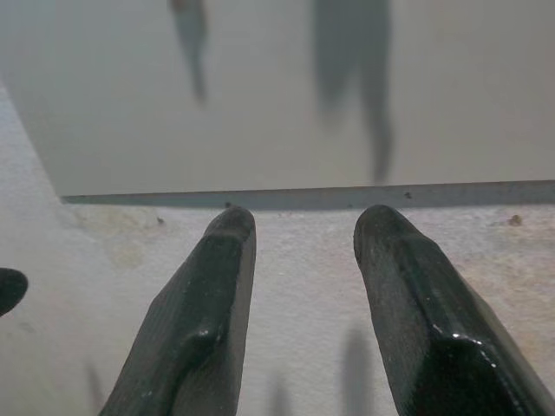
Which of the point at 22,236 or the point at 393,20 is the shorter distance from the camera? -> point at 393,20
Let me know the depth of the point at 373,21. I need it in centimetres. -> 10.3
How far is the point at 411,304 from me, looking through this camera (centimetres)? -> 6.3
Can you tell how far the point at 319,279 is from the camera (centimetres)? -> 15.7
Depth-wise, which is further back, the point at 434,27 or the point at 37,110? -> point at 37,110
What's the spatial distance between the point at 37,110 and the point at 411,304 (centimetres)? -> 21.0
